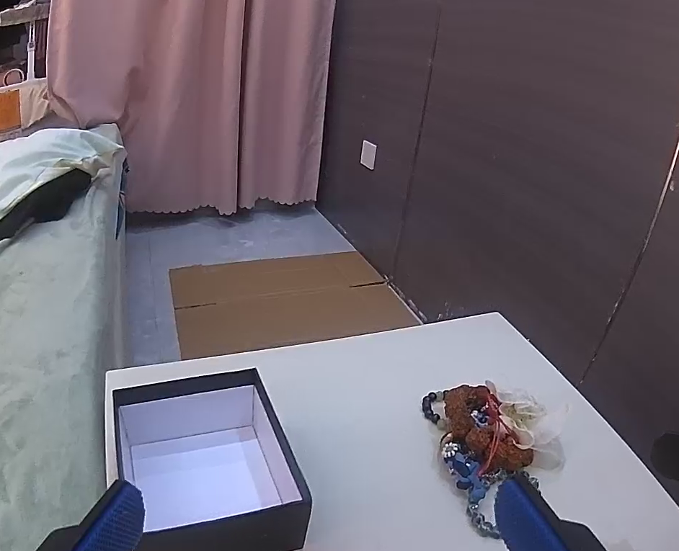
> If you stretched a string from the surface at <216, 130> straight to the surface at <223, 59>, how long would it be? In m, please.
0.28 m
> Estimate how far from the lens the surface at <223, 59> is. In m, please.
1.45 m
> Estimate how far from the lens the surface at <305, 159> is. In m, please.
1.82 m
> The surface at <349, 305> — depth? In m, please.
1.35 m
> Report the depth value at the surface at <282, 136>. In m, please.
1.71 m
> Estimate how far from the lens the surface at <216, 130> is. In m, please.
1.58 m
